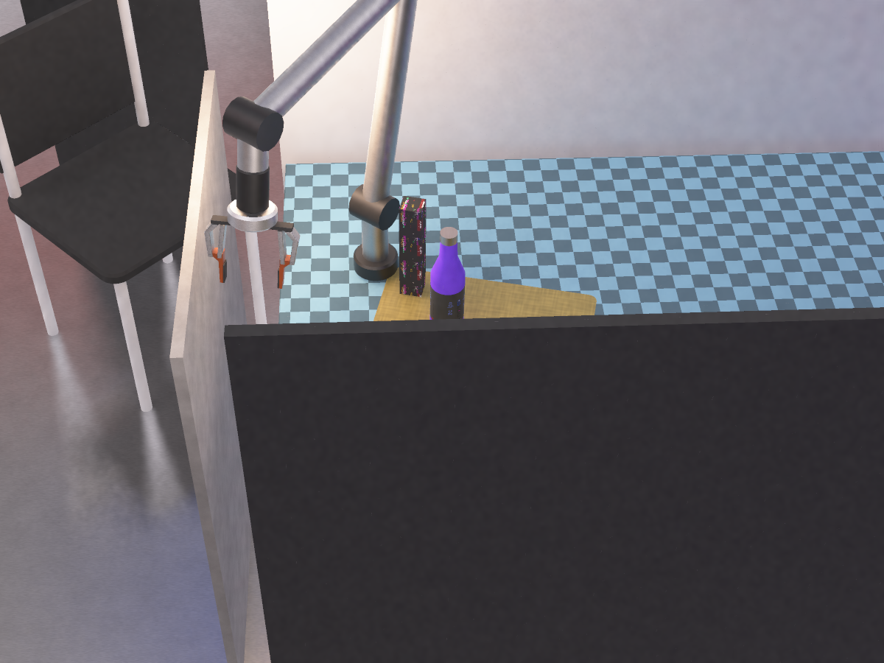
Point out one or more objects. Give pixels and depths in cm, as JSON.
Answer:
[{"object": "box", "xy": [412, 245], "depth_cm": 236.3}]

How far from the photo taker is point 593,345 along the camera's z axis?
166.7 cm

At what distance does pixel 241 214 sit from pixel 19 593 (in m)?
1.270

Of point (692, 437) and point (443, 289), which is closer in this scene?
point (692, 437)

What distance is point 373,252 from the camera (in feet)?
8.023

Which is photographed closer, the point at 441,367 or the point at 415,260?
the point at 441,367

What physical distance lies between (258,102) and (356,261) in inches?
20.47

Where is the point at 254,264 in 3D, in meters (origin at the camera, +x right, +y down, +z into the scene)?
(-0.464, -0.165, 3.300)

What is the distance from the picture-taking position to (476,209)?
8.619 feet

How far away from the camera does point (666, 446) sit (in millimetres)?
1817

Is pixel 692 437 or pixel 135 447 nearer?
pixel 692 437

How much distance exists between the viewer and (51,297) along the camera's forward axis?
11.623 ft

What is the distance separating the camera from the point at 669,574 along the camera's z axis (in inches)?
80.31

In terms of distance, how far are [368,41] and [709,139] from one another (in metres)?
0.743

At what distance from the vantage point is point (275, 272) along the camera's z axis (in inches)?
142.62

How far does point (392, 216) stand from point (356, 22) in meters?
0.422

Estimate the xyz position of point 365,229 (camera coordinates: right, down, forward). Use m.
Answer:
(-0.138, -0.185, 2.414)

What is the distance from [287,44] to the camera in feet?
8.338
